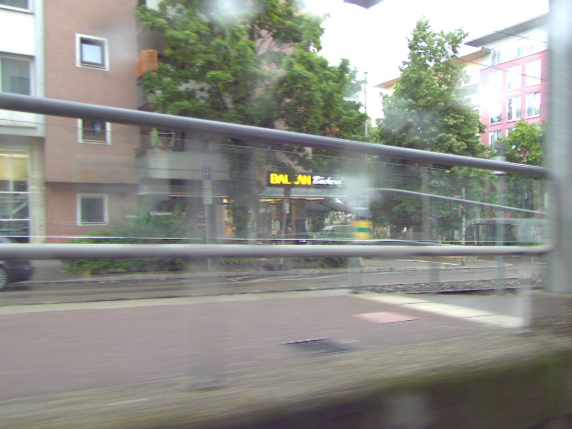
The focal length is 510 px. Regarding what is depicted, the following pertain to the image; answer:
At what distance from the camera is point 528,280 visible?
2796 mm

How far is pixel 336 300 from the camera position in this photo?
3866 mm

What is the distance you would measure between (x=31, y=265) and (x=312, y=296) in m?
10.8

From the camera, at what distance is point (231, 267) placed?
17661mm

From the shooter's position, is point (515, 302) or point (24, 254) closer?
point (515, 302)

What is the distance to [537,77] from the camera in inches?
117

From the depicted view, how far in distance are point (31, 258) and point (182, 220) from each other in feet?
40.5

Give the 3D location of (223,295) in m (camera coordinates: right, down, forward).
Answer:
(-0.48, 0.60, 3.82)

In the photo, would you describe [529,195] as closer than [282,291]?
Yes

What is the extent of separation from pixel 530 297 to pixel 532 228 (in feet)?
1.22

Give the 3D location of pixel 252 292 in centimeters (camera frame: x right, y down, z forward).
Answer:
(-27, 60, 399)

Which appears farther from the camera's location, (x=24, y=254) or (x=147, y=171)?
(x=147, y=171)

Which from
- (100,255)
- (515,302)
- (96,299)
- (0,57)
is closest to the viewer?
(0,57)

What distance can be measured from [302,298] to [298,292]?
0.25m

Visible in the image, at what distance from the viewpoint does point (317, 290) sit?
4227 mm

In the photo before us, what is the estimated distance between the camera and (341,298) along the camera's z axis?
4.03m

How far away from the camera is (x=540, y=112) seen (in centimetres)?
295

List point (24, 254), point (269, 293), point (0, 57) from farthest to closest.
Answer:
1. point (24, 254)
2. point (269, 293)
3. point (0, 57)

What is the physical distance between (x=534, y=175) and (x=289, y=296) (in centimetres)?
191

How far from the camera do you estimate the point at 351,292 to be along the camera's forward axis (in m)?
4.22

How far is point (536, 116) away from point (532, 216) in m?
0.53

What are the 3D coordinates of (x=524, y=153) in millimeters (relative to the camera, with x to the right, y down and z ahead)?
(2487, -611, 5442)

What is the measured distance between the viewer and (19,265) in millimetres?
12342
